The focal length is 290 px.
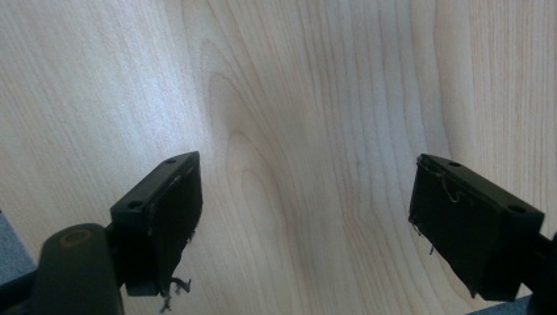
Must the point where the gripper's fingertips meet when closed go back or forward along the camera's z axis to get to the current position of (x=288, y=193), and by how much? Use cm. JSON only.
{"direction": "forward", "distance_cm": 4.8}

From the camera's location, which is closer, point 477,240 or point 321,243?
point 477,240

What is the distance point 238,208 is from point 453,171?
0.11 meters

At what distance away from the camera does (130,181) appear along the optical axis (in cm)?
14.9

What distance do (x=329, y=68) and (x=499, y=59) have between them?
94mm

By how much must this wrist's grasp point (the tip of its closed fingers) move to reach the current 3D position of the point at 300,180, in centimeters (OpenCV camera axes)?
(0.3, 0.6, 4.7)

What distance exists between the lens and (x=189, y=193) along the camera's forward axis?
0.291 ft

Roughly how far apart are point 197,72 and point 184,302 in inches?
5.32

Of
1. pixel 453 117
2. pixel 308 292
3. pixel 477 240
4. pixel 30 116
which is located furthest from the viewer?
pixel 308 292

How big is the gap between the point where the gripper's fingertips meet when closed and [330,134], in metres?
0.05

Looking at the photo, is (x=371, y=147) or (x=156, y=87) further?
(x=371, y=147)

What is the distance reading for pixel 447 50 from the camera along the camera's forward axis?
0.483ft

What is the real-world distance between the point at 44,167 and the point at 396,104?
184mm

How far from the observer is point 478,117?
16.0 centimetres

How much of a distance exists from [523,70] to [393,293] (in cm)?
15.4

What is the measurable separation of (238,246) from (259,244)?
0.040 ft

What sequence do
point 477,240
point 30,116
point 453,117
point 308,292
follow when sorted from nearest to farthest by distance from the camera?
point 477,240 < point 30,116 < point 453,117 < point 308,292

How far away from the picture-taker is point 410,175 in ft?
0.54

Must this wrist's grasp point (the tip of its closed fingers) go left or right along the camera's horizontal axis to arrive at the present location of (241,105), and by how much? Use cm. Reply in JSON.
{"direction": "left", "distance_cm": 2.8}

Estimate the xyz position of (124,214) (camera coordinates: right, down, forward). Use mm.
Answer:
(-34, 13, 63)

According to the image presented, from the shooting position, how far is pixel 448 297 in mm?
196

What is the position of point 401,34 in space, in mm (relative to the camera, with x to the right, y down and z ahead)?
(62, -62, 143)

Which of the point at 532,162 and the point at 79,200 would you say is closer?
the point at 79,200

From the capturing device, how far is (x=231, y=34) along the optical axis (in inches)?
5.30

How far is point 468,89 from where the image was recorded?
0.507 ft

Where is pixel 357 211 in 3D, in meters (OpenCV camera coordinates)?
(0.047, 0.032, 0.169)

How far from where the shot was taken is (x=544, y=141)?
0.17 metres
